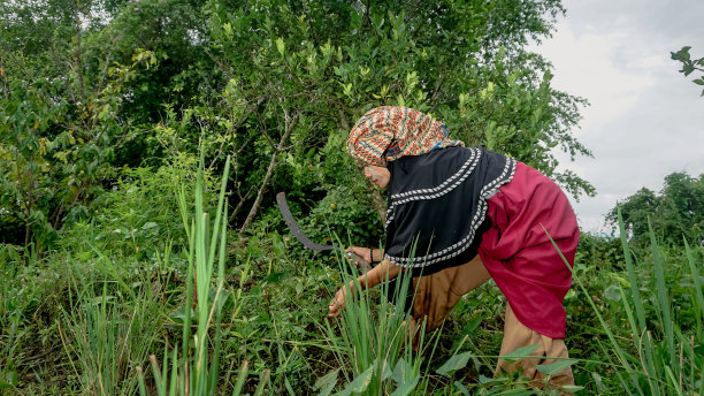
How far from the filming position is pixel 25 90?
4086 millimetres

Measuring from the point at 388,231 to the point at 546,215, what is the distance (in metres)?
0.69

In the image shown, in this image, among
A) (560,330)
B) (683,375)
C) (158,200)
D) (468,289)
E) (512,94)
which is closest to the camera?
(683,375)

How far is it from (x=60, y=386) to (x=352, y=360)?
159 cm

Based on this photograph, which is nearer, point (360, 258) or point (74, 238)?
point (360, 258)

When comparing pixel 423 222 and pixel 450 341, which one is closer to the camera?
pixel 423 222

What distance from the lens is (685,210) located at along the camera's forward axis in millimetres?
15859

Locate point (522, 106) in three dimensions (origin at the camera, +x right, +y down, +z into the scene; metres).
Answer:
(1.21, -0.65, 3.47)

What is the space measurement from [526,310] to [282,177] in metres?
6.07

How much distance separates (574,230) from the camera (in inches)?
81.0

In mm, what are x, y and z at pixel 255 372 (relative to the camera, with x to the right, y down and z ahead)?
(-394, 716, 2014)

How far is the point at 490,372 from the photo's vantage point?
243 cm

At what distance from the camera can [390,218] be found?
224cm

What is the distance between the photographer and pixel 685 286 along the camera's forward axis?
106 inches

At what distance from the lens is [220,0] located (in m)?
4.01

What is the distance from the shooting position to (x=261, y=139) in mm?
6965

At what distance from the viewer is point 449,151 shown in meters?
2.21

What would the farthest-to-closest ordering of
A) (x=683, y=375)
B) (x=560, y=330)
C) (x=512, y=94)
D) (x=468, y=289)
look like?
1. (x=512, y=94)
2. (x=468, y=289)
3. (x=560, y=330)
4. (x=683, y=375)

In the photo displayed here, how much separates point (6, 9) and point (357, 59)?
10881 millimetres

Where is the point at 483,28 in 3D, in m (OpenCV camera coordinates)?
(1.06, -1.37, 3.96)

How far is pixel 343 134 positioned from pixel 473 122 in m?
0.94

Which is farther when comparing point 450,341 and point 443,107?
point 443,107

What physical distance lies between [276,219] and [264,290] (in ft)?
10.5
